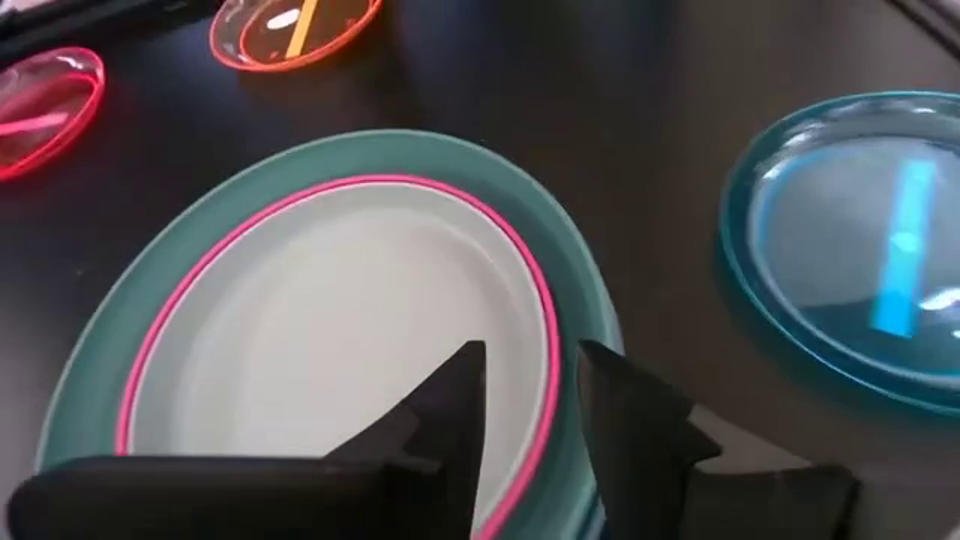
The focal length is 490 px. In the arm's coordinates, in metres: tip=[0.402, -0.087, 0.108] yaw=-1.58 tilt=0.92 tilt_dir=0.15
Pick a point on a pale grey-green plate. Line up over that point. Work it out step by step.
Pale grey-green plate: at (567, 270)
Where the gripper would land: (560, 444)
Offset right in the picture ≈ 0.010 m
Offset up in the picture ≈ 0.068 m
Picture right, in the arm's axes = (cos(yaw), sin(yaw)) = (cos(-1.58), sin(-1.58)) = (-0.009, -1.000)
Picture up, in the arm's axes = (-sin(yaw), cos(yaw)) = (1.000, -0.009)
Move = offset right × picture right + offset up × picture up = 0.010 × (-0.009, -1.000) + 0.068 × (1.000, -0.009) = (0.068, -0.011) m
Goal = tip + move = (0.402, -0.087) + (0.068, -0.011) = (0.470, -0.098) m
Length of the move = √(0.068² + (-0.011)²) = 0.069 m
Lined up before the move (within 0.02 m)? 0.069 ≥ 0.02, so no
